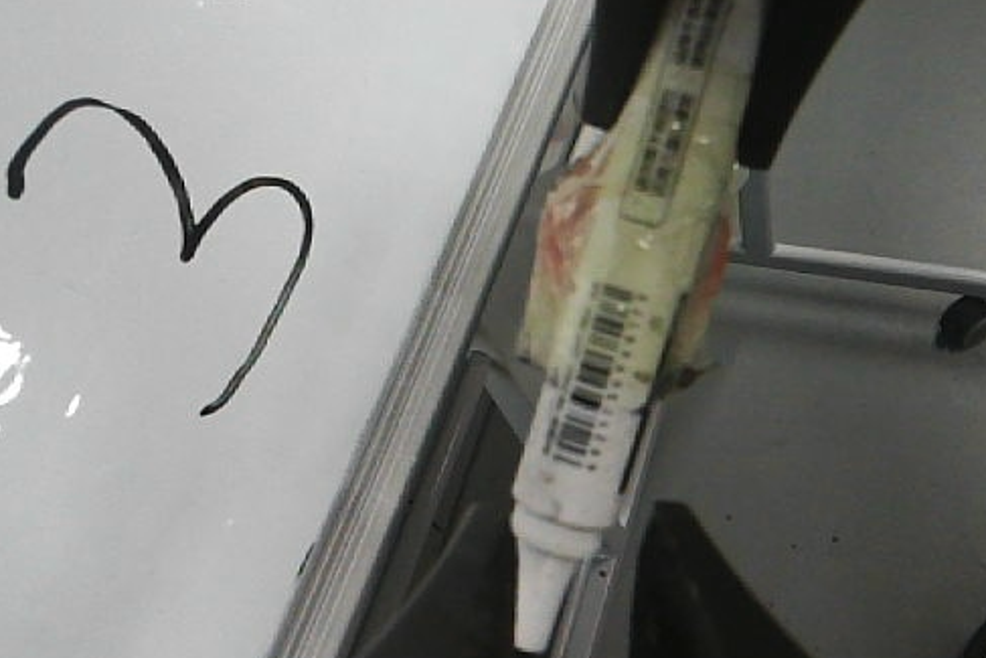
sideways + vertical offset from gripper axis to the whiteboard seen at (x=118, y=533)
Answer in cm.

It's 11.2 centimetres to the left and 7.2 centimetres down in the gripper's frame.

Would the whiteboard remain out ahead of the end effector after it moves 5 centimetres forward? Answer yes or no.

yes

